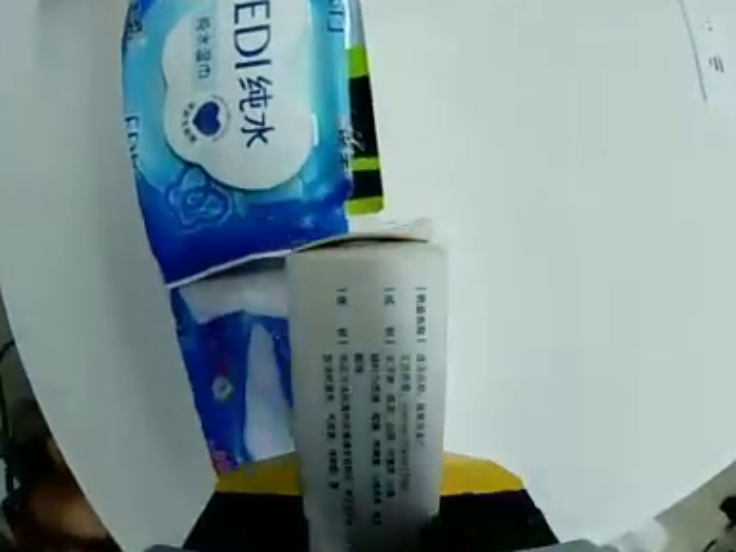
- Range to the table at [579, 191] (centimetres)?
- 22.7 centimetres.
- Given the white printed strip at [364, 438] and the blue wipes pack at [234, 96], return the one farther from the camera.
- The blue wipes pack.
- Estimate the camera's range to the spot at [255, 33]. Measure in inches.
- 6.2 inches.
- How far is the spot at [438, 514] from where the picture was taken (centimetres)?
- 7.3 centimetres.
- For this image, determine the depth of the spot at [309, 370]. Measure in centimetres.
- 7.2 centimetres.
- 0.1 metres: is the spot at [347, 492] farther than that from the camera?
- No.
